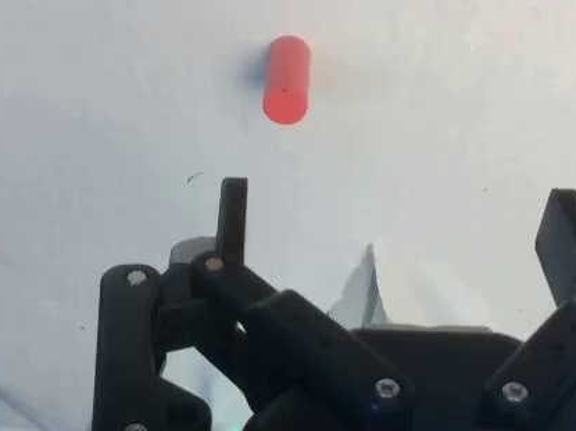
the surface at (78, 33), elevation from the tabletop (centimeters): 0
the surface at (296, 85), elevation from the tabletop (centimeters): 6
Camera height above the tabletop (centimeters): 52
